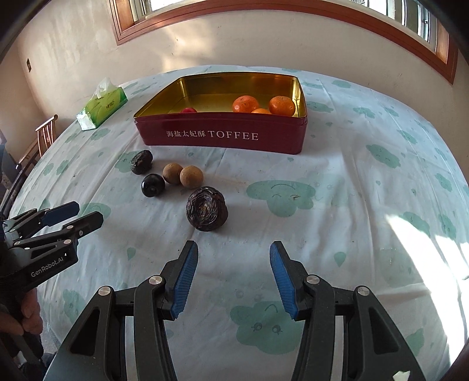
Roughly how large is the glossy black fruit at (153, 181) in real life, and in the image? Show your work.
Physical span ~ 2.5 cm
Edge pixels: (153, 173), (153, 197)
Apparent span = 197 - 173 = 24 px
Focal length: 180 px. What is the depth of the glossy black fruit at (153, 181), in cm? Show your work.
Distance from the camera = focal length * physical span / apparent span = 180 * 2.5 / 24 = 18.8 cm
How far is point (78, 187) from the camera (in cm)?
21.6
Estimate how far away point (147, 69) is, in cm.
64.9
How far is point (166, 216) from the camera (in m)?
0.17
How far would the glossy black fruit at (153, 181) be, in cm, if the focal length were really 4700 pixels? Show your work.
Distance from the camera = focal length * physical span / apparent span = 4700 * 2.5 / 24 = 489.6 cm
